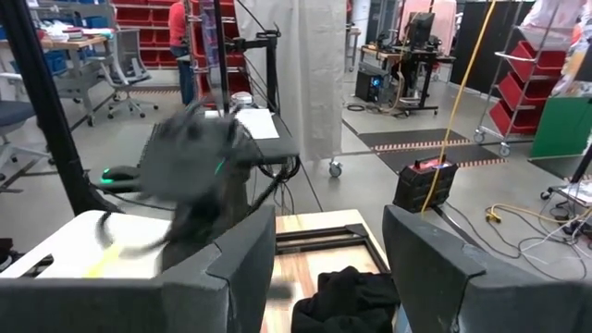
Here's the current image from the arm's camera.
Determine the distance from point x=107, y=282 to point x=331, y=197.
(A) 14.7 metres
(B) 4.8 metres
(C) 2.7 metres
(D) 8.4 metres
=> (C) 2.7 metres
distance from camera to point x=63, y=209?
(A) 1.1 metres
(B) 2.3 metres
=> (B) 2.3 metres
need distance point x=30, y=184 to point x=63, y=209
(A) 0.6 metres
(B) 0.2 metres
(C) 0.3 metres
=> (A) 0.6 metres
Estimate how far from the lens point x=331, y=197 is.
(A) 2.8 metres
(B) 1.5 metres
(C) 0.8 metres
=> (A) 2.8 metres
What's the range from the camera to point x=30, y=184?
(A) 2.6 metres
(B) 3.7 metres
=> (A) 2.6 metres
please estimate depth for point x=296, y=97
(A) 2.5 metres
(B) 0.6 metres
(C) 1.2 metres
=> (A) 2.5 metres
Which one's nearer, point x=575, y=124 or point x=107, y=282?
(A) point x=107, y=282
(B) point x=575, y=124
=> (A) point x=107, y=282
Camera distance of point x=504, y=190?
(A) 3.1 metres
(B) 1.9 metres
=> (A) 3.1 metres
